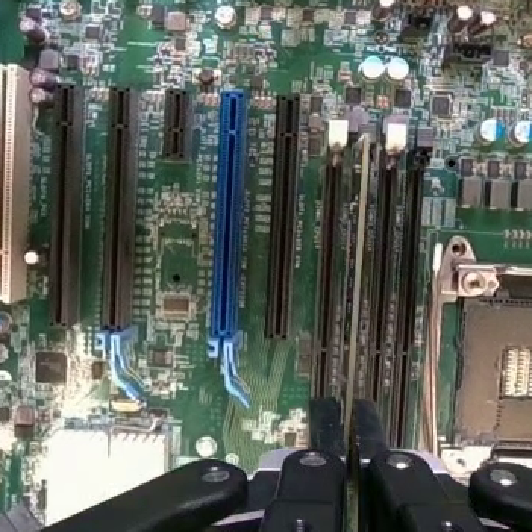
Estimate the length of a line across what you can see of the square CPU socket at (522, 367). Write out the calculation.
True size ≈ 5.6 cm
Edge pixels: (517, 444), (527, 302)
Size in pixels = √((527 − 517)² + (444 − 302)²) = 142 px
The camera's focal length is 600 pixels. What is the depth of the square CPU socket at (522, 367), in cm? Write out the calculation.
Distance from the camera = focal length × true size / size in pixels = 600 × 5.6 / 142 = 23.7 cm
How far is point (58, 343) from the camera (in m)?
0.23
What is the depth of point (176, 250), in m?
0.23
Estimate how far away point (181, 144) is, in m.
0.21
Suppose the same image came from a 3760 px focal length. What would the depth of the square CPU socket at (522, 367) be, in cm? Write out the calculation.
Distance from the camera = focal length × true size / size in pixels = 3760 × 5.6 / 142 = 148.3 cm
